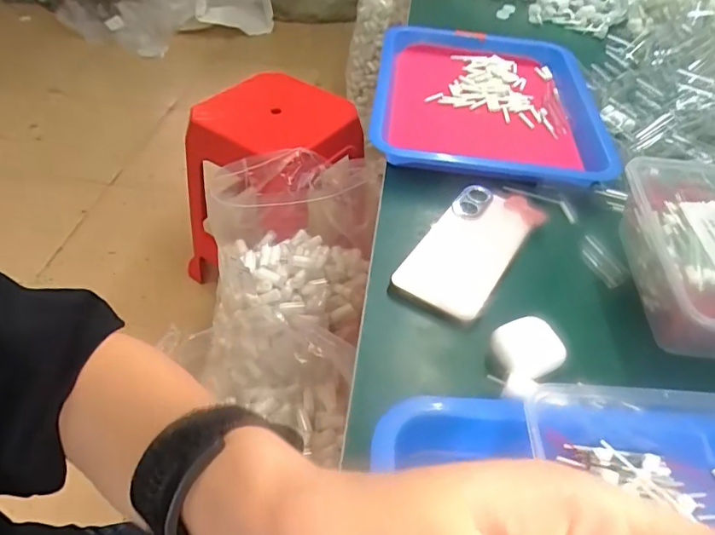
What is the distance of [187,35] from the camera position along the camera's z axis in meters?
2.243

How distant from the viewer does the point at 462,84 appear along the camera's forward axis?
0.656 meters

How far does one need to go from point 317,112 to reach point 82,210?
2.861 ft

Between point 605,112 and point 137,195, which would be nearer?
point 605,112

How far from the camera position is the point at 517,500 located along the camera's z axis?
11.1 cm

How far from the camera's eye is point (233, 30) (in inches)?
87.53

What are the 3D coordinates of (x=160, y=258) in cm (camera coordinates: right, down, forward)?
(-56.1, -2.6, 141.2)

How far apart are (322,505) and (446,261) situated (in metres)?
0.352

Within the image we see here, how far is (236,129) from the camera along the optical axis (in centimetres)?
109.8

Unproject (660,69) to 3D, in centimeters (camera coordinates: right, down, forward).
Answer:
(41.9, -27.4, 68.4)

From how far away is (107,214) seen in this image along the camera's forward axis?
1462 mm

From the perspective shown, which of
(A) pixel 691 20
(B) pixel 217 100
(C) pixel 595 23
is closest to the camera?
(A) pixel 691 20

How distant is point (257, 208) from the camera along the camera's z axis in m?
0.944

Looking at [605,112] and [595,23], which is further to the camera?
[595,23]

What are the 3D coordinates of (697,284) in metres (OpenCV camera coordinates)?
(0.236, 0.012, 0.343)

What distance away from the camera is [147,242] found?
141.7 centimetres

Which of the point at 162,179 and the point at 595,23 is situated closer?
the point at 595,23

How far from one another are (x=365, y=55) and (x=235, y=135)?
84.1 centimetres

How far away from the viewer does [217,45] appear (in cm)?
234.4

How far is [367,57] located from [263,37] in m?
0.874

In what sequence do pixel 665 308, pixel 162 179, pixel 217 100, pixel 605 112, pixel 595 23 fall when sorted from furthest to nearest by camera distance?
pixel 162 179
pixel 217 100
pixel 595 23
pixel 605 112
pixel 665 308

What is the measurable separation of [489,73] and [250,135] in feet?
1.976

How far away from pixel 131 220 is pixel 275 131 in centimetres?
59.8
